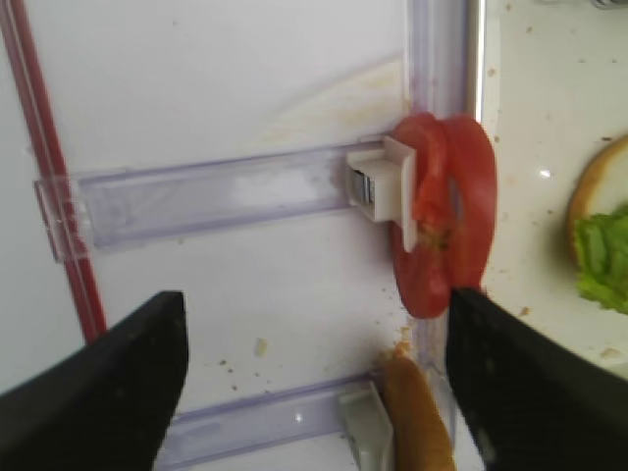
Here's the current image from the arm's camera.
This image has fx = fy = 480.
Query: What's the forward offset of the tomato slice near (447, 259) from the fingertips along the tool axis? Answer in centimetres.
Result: around 7.1 cm
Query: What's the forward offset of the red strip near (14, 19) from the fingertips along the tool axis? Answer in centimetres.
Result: around 10.1 cm
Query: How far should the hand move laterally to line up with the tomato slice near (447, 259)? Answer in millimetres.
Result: right by 53 mm
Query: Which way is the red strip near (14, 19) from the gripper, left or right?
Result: left
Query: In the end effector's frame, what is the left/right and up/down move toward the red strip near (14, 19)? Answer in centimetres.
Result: left by 11.7 cm / up by 7.2 cm
